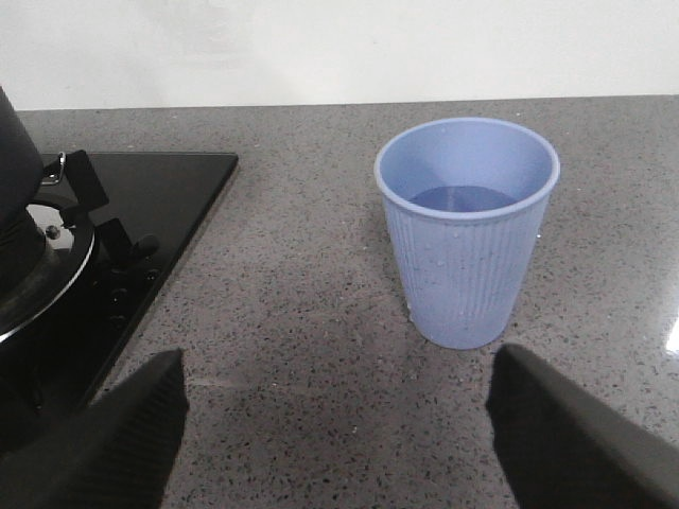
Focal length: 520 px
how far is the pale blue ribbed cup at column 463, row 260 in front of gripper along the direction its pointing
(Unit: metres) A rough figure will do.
0.11 metres.
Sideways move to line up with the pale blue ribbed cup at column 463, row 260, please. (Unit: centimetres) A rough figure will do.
5 centimetres right.
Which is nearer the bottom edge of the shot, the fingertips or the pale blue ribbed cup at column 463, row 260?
The fingertips.
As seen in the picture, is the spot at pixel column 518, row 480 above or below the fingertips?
Below.
